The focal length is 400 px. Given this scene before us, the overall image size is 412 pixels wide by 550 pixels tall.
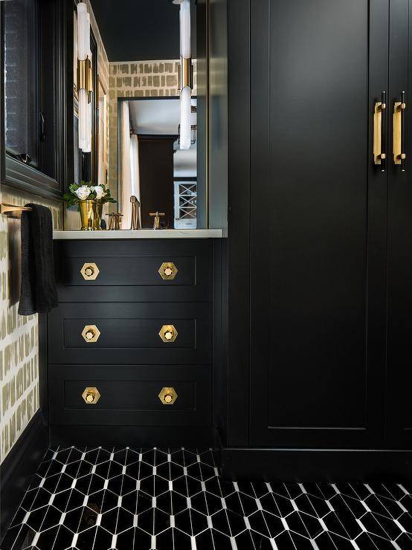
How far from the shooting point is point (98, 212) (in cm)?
205

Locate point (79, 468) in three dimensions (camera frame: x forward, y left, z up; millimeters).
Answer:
(1579, 503, -769)

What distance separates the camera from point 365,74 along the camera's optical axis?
1.43m

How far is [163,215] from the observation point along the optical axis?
2.08 m

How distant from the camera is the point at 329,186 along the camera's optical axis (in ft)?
4.75

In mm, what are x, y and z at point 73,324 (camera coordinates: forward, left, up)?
(1750, 580, -217)

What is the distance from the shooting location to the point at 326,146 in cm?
144

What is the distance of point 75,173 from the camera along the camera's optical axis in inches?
82.4

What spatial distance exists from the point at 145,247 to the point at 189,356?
516 millimetres

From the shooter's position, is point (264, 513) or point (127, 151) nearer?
point (264, 513)

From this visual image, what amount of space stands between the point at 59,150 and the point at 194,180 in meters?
0.68

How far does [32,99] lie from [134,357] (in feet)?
4.10

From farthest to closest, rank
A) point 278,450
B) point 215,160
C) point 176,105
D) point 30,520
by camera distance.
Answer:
point 176,105
point 215,160
point 278,450
point 30,520

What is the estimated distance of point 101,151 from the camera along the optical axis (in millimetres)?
2104

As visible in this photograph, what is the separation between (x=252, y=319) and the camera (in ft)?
4.86

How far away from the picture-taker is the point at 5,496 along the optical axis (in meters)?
1.24

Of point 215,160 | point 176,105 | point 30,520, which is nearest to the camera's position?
point 30,520

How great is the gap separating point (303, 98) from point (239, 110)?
0.77 ft

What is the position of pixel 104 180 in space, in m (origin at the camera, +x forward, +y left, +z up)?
(2.10, 0.54, 0.50)

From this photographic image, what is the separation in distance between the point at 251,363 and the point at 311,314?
0.94ft

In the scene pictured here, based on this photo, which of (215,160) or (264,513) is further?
(215,160)

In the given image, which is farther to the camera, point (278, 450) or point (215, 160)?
point (215, 160)

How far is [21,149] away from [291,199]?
116 cm
